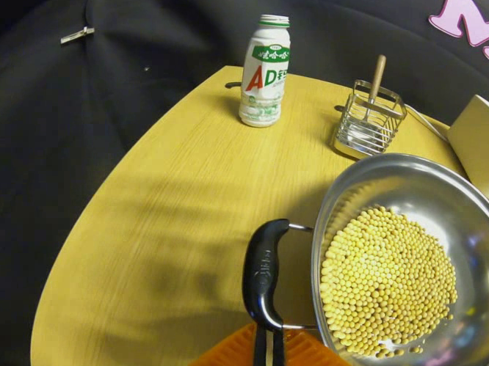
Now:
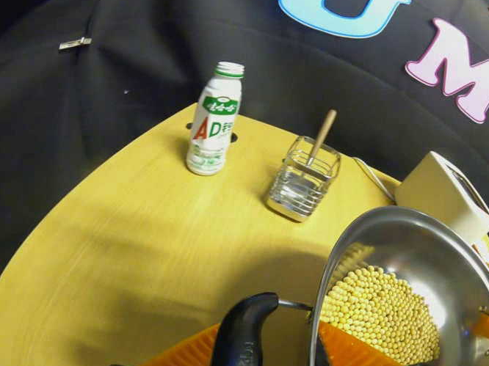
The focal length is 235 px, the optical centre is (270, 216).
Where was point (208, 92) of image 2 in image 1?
[256, 41]
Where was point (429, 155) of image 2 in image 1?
[475, 98]
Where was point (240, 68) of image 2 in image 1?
[285, 18]
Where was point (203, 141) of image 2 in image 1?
[258, 91]
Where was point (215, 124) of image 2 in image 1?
[270, 72]
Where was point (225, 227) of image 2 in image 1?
[299, 175]
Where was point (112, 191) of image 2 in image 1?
[165, 155]
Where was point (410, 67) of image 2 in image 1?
[434, 20]
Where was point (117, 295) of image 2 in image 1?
[194, 264]
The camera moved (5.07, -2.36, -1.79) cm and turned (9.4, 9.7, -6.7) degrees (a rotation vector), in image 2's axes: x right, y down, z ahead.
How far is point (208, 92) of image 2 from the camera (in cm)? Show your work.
Match in image 1: (256, 41)
Lens distortion: too large to triangulate
Depth by eye ≈ 25.8 cm
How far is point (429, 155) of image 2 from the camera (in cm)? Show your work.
Match in image 1: (475, 98)
Lens distortion: too large to triangulate
Depth by eye ≈ 42.4 cm
